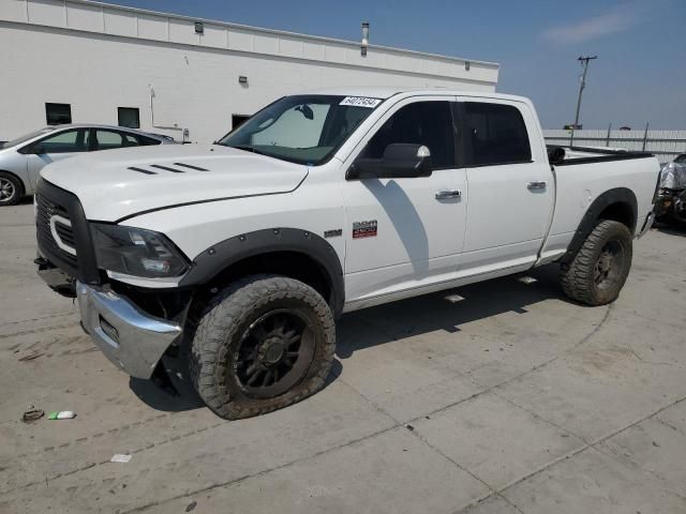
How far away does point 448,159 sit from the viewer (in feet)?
13.4

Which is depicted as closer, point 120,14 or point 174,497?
point 174,497

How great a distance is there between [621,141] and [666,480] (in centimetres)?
2642

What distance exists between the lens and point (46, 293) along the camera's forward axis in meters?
5.09

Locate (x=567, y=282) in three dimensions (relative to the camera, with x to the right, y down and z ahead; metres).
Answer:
(2.24, 0.25, 5.44)

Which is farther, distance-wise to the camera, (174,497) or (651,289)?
(651,289)

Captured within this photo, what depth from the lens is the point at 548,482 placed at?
110 inches

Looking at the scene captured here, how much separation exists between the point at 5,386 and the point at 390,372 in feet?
8.29

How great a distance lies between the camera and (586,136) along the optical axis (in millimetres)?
28234

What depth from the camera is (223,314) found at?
116 inches

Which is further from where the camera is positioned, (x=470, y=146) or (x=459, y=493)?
(x=470, y=146)

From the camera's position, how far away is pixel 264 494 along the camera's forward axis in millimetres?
2619

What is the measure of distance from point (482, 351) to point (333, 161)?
2.04 metres

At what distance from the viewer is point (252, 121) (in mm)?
4543

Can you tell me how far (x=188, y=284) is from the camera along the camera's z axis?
278 centimetres

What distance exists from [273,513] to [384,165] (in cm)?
202

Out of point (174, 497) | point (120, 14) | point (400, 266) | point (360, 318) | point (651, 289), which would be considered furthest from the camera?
point (120, 14)

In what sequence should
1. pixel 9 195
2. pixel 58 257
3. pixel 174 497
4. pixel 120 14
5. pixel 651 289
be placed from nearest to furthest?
pixel 174 497 < pixel 58 257 < pixel 651 289 < pixel 9 195 < pixel 120 14

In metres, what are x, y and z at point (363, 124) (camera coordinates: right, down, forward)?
(0.14, -0.88, 3.62)

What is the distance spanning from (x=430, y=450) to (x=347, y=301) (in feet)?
3.60

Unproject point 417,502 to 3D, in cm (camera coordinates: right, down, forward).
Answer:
(36, 118, 261)

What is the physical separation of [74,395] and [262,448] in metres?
1.32

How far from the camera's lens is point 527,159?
465 cm
